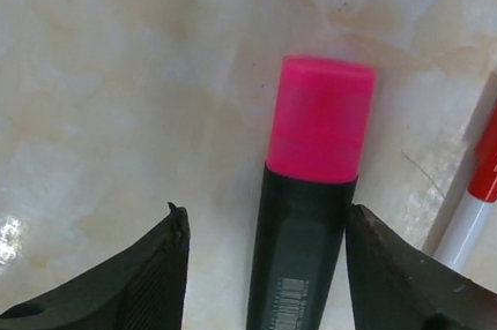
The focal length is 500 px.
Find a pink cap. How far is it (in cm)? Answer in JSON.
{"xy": [325, 85], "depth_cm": 13.4}
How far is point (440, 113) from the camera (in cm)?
14.8
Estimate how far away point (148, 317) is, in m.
0.096
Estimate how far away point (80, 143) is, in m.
0.162
